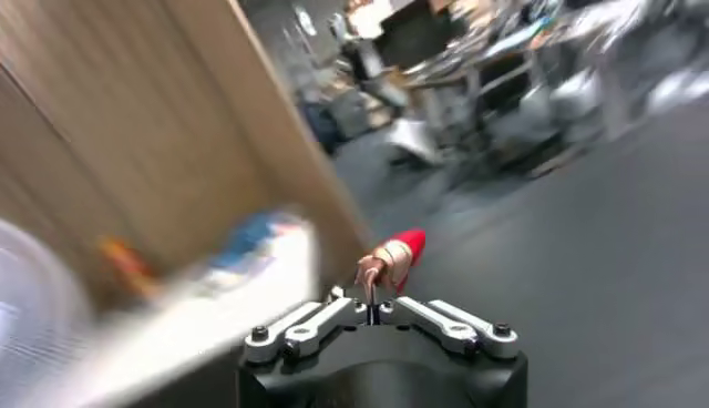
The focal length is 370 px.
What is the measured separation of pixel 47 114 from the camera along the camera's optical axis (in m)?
1.111

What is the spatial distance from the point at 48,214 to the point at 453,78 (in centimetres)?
204.8

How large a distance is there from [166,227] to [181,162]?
0.241 metres

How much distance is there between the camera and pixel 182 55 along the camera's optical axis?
1.168 metres

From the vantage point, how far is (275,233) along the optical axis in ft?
3.047

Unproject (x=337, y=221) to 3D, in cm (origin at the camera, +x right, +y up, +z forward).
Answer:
(-5.4, -4.9, 110.7)

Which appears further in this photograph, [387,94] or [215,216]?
[387,94]

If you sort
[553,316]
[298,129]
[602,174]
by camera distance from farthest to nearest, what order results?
[298,129] > [602,174] > [553,316]

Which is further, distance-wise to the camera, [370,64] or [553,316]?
[370,64]

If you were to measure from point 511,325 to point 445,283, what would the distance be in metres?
0.119

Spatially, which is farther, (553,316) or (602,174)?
(602,174)

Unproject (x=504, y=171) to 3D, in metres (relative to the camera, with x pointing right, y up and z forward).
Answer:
(1.008, 0.227, 2.444)

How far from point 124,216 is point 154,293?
0.320 meters

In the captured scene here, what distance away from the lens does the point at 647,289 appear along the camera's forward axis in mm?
344

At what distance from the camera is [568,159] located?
217.5 cm

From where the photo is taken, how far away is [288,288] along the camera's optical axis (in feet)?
2.403

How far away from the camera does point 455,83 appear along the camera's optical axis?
216.3 cm

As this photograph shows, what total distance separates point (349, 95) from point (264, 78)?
16.914 feet

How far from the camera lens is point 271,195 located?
137.2 centimetres

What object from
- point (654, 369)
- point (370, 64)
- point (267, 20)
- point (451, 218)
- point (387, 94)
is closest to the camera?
point (654, 369)

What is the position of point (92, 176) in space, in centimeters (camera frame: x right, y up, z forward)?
(-86.9, 9.3, 119.2)

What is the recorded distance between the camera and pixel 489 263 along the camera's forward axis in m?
0.488

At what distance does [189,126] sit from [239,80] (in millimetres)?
326
